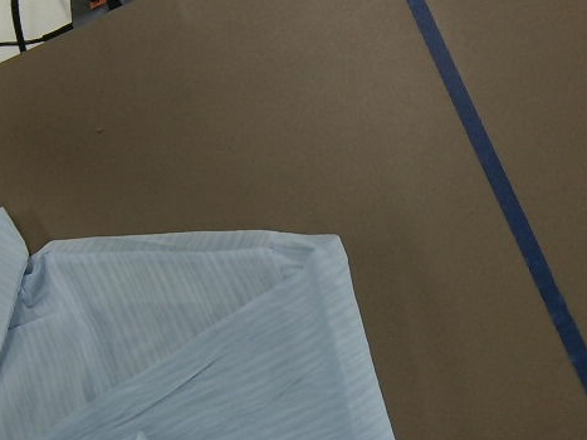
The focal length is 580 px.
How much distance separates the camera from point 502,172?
334 millimetres

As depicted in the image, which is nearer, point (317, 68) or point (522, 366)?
point (522, 366)

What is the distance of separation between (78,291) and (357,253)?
0.171m

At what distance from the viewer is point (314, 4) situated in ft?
1.219

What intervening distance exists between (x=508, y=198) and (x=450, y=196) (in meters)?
0.031

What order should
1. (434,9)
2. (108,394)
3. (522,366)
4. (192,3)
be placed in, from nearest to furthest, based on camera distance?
(522,366)
(108,394)
(434,9)
(192,3)

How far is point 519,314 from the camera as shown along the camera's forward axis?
0.316 metres

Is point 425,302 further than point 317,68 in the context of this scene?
No

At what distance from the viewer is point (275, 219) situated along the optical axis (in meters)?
0.346

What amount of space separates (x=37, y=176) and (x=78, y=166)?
0.030 m

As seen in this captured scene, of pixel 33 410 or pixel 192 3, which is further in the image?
pixel 192 3

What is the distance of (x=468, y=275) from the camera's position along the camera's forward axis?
32.4cm

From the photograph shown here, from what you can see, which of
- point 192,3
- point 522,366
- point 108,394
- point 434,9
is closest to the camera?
point 522,366

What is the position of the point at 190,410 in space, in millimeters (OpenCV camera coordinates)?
(-59, 109, 327)

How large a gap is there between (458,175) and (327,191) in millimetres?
74

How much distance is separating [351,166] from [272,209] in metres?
0.053

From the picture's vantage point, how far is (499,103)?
0.342 m

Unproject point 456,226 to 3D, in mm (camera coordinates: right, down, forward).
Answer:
(91, 4, 330)

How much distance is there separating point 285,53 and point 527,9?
0.143m

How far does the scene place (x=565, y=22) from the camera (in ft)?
1.137

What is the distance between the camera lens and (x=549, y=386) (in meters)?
0.306

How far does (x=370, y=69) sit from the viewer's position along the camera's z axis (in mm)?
357

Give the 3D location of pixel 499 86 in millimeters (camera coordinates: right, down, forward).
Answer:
(118, -77, 344)
